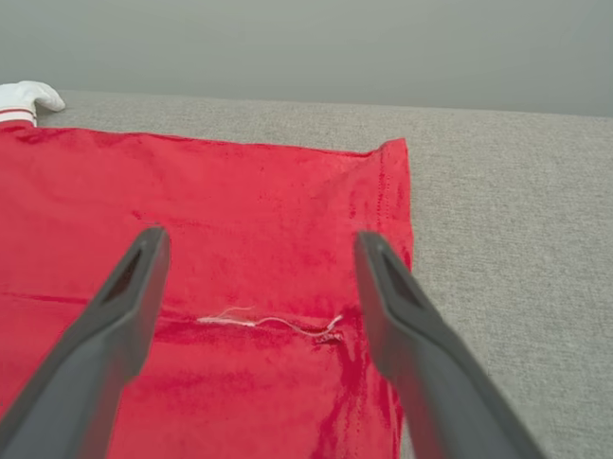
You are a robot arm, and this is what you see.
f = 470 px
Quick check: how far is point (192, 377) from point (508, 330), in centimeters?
Best guess: 14.6 centimeters.
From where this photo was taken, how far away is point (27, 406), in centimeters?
I'd estimate 6.0 centimeters.
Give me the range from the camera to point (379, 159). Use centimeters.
Roughly 29.8 centimeters.
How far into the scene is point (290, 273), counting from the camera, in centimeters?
Roughly 24.2 centimeters.
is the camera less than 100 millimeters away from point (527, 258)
nope
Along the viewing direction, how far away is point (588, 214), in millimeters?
The camera is 291 millimeters from point (588, 214).
